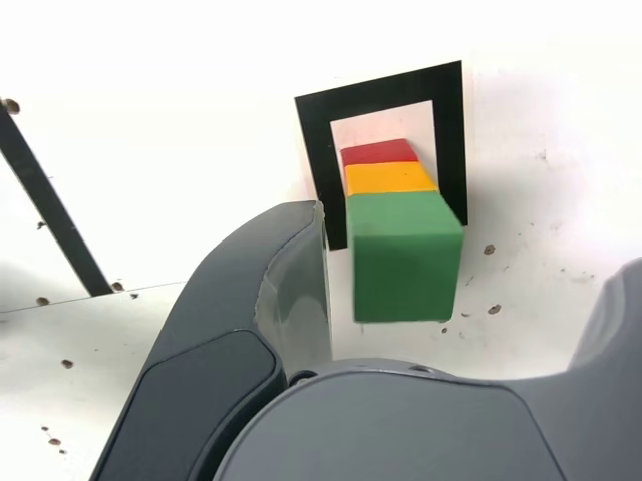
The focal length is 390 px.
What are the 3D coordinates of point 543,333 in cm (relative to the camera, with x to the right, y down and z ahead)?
(18.2, 7.4, 31.3)

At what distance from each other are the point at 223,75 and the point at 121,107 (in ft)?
0.215

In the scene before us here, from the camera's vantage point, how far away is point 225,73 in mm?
224

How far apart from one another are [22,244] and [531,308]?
0.382m

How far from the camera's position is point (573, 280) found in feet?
0.947

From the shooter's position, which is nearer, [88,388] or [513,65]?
[513,65]

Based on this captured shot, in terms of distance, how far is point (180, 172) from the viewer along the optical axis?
25.2 centimetres

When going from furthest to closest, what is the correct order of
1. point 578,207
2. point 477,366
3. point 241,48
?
1. point 477,366
2. point 578,207
3. point 241,48

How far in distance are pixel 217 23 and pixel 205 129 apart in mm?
59

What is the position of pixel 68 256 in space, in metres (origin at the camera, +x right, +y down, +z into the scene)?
(-0.182, 0.011, 0.283)

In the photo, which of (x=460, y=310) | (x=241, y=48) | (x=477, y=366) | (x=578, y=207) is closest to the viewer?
(x=241, y=48)

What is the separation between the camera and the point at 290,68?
0.729 feet

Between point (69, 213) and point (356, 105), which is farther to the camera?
point (69, 213)

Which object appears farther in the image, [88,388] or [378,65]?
[88,388]

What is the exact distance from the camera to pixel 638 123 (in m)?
0.235

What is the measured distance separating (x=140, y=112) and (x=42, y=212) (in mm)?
106

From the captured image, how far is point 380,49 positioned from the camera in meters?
0.217

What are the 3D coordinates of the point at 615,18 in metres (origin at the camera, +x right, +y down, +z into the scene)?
(0.159, -0.119, 0.209)

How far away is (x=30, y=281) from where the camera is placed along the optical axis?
294 mm

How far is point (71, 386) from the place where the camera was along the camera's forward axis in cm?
34.8

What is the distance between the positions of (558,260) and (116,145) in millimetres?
311

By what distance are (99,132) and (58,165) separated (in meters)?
0.039

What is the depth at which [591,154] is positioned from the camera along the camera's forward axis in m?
0.244
